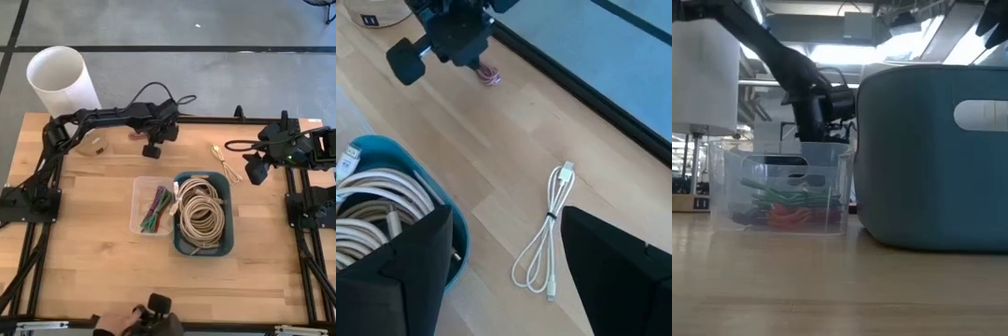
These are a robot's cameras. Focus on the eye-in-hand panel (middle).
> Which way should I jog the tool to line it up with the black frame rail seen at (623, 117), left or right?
Right
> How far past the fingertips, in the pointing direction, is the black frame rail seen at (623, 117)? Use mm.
337 millimeters
